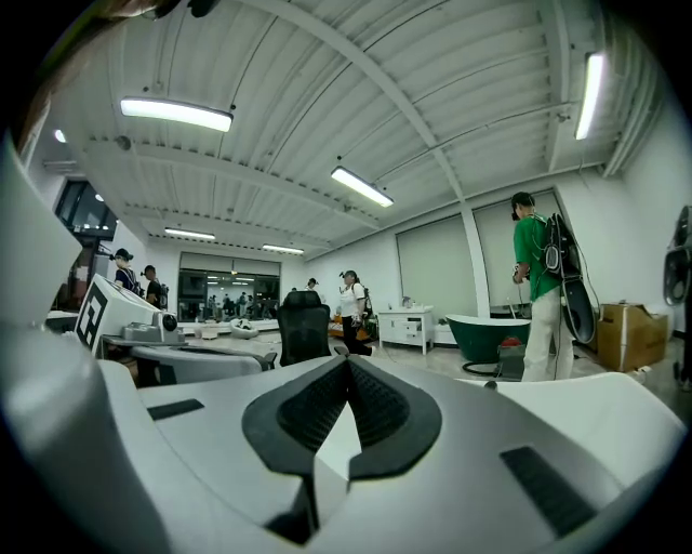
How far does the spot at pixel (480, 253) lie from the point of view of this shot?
246 cm
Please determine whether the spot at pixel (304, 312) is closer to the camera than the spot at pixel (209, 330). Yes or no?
Yes
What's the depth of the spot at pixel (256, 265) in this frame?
513 cm
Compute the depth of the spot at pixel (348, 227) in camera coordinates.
427 cm
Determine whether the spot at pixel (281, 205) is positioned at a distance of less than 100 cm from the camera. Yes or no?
No
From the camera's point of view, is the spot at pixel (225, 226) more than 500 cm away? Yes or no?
No
